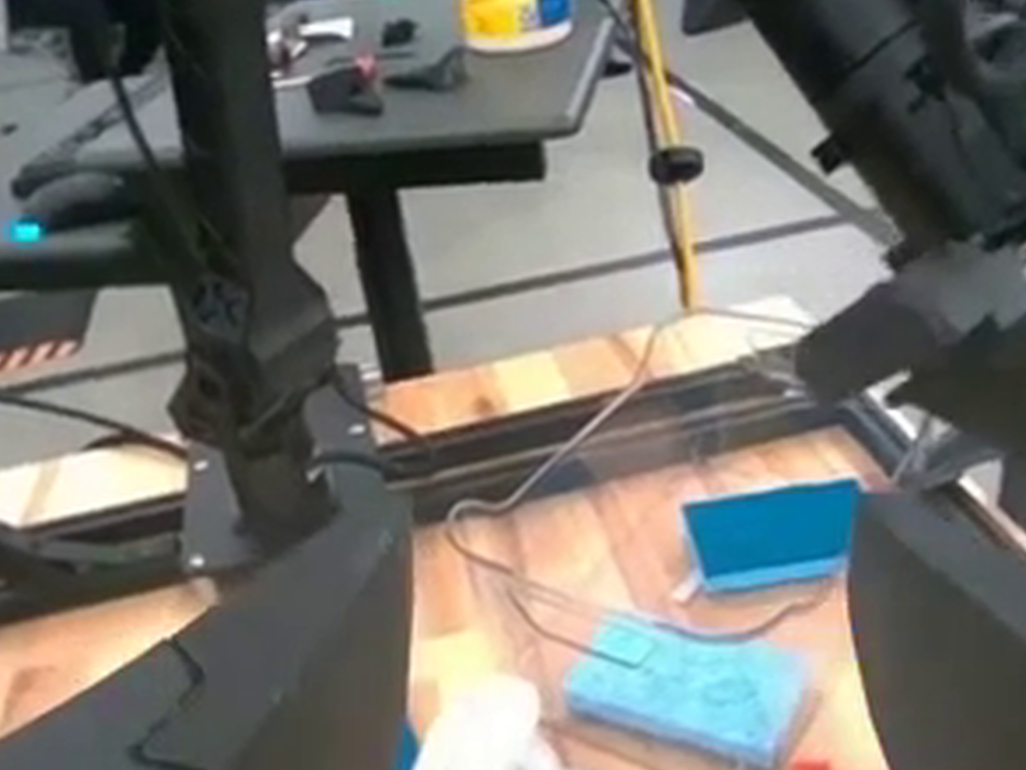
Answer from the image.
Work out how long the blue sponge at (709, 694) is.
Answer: 10.4cm
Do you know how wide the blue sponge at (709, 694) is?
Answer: 5.1cm
